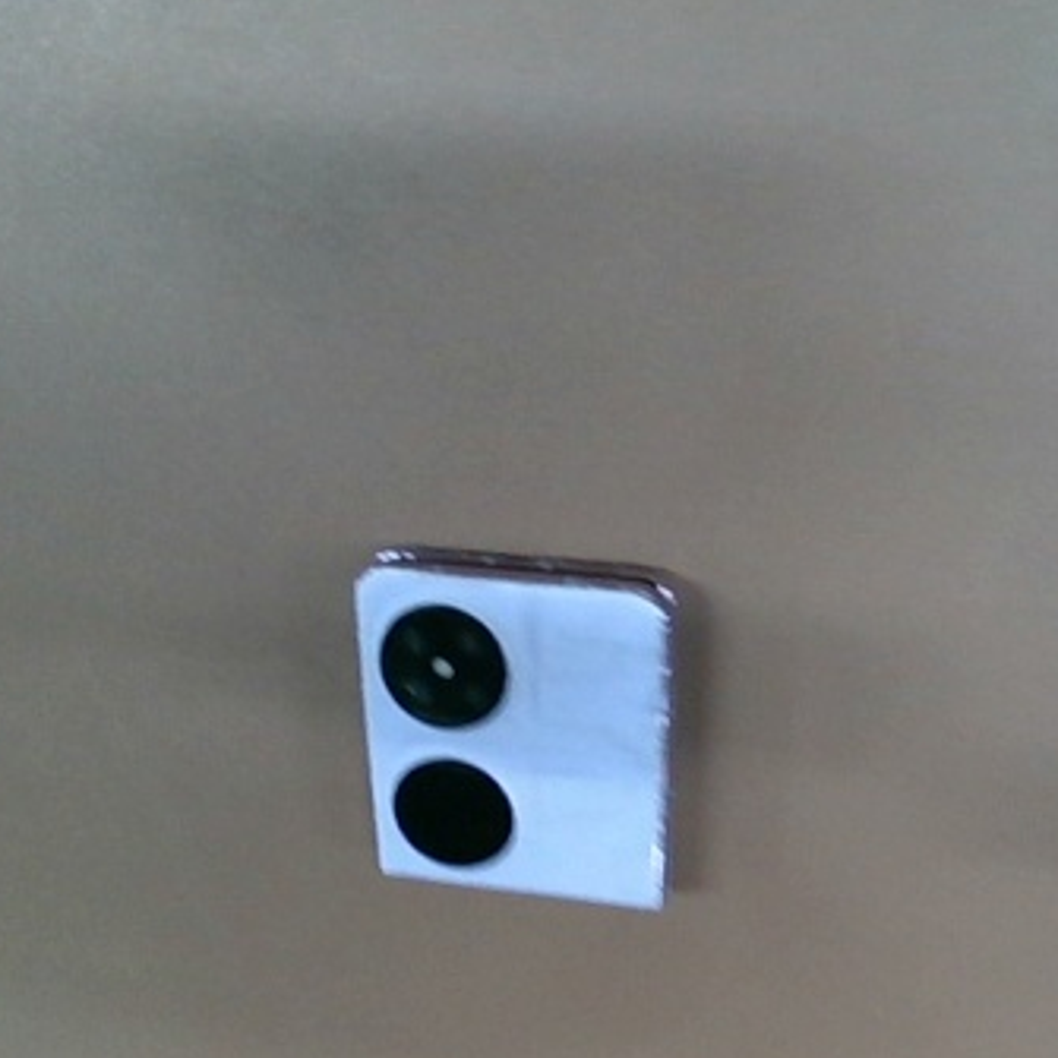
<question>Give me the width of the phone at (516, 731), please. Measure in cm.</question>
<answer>about 7.5 centimetres</answer>
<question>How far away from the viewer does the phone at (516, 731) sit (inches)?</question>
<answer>about 11.3 inches</answer>
